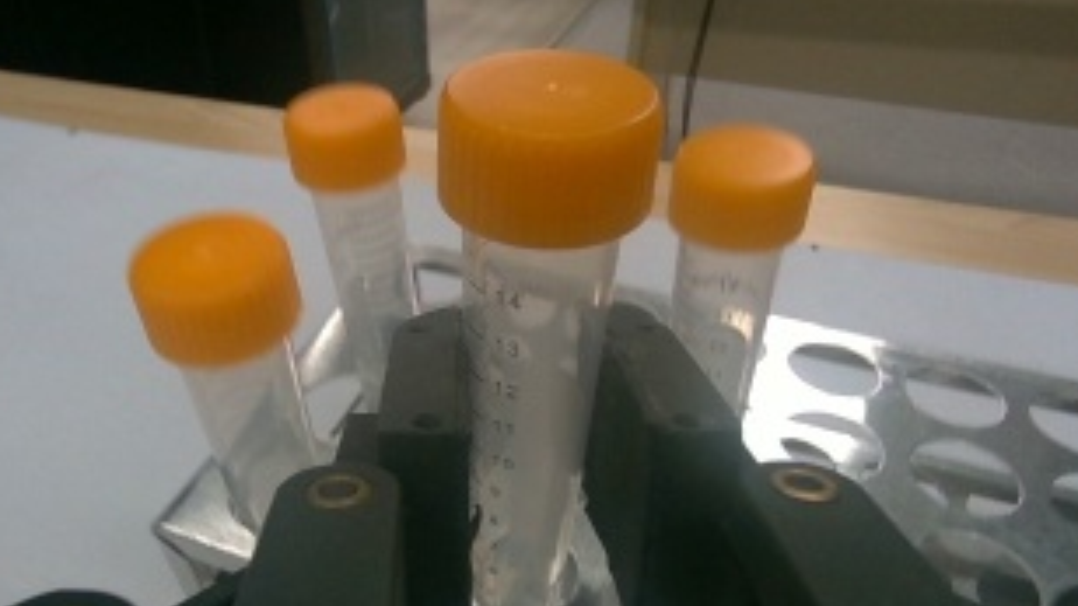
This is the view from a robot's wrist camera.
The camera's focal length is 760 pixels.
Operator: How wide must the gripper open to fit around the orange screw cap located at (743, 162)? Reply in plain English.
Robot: Edge to edge, the orange screw cap located at (743, 162) spans 19 millimetres.
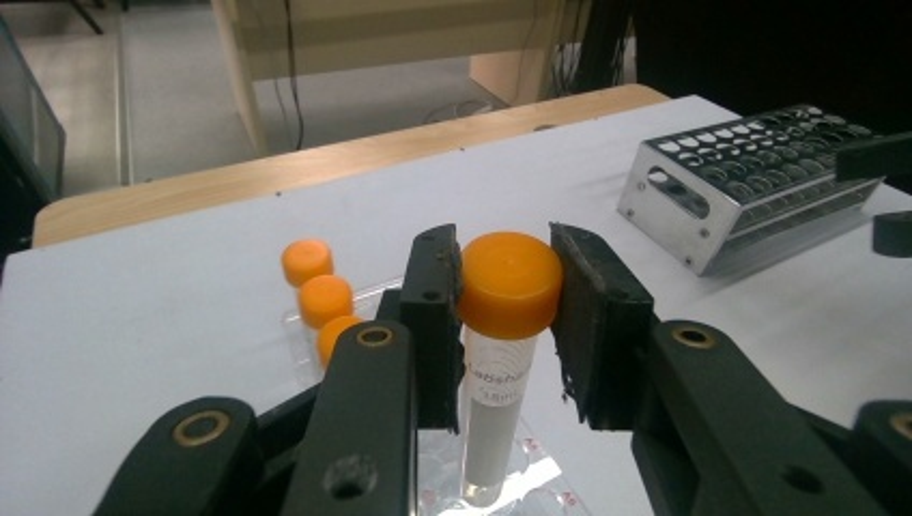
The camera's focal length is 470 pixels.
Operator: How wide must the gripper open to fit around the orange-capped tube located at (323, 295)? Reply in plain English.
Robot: Edge to edge, the orange-capped tube located at (323, 295) spans 20 millimetres.
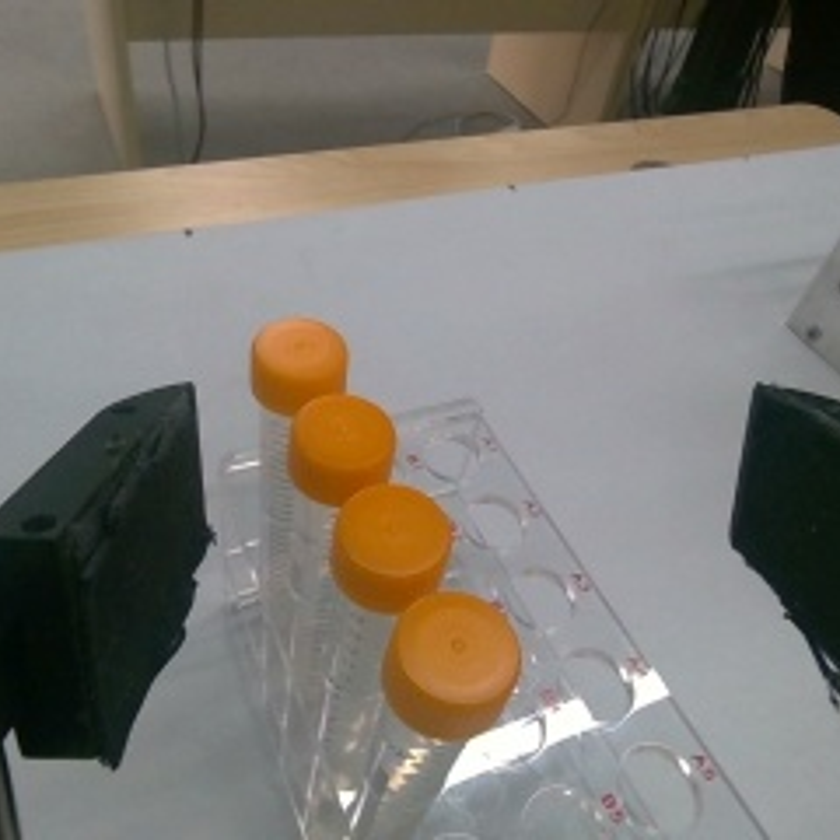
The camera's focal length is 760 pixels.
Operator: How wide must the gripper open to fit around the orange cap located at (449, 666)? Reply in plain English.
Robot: Edge to edge, the orange cap located at (449, 666) spans 19 millimetres.
